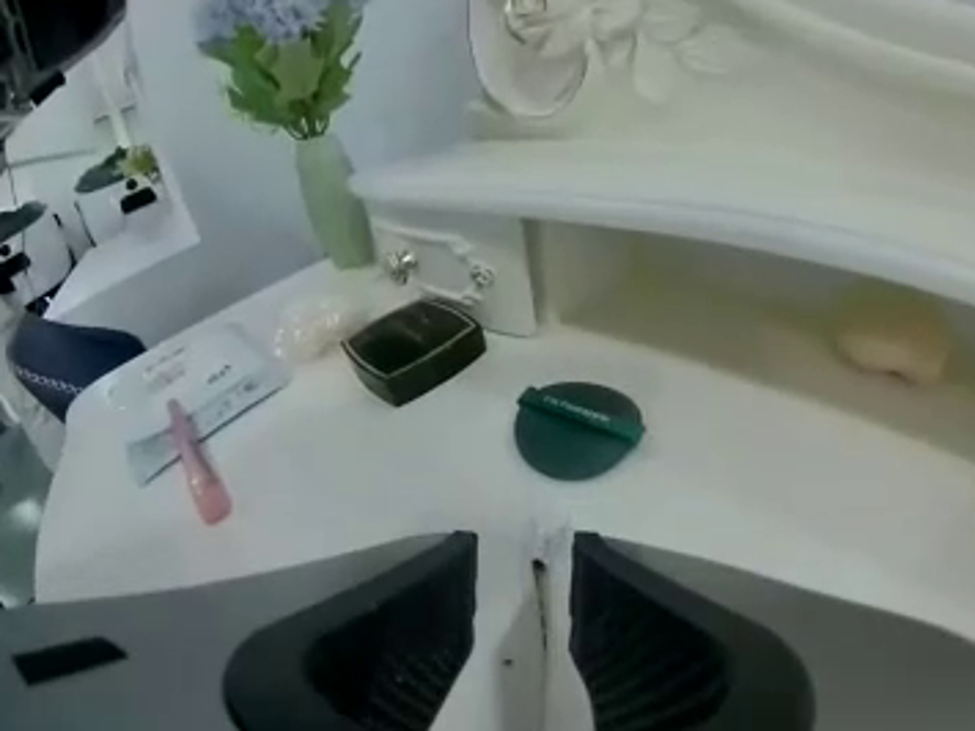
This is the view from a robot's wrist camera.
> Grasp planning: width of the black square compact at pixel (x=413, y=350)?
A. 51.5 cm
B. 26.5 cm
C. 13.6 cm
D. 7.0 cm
D
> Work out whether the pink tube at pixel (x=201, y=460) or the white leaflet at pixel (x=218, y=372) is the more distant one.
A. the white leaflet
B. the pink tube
A
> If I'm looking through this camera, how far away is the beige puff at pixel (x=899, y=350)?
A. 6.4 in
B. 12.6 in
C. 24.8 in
A
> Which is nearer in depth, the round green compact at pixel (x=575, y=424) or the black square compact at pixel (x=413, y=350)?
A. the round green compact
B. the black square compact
A
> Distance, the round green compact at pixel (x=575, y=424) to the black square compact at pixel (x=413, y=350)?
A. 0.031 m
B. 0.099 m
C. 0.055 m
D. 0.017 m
B
